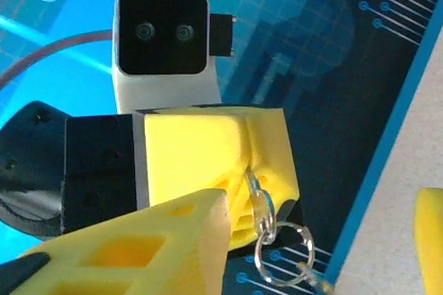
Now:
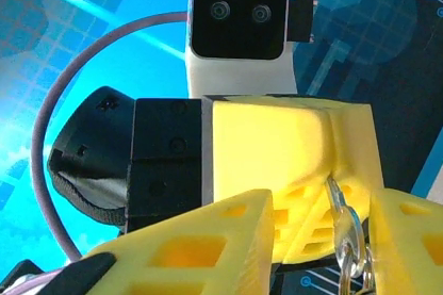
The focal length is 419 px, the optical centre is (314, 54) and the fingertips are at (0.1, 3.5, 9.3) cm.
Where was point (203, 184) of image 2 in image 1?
[138, 191]
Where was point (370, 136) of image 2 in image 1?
[281, 135]
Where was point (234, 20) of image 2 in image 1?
[159, 40]
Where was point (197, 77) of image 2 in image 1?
[125, 93]
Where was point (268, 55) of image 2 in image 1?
[193, 70]
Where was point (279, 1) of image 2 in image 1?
[201, 20]
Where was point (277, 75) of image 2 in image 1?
[202, 87]
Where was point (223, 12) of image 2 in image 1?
[148, 32]
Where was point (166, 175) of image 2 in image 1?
[100, 186]
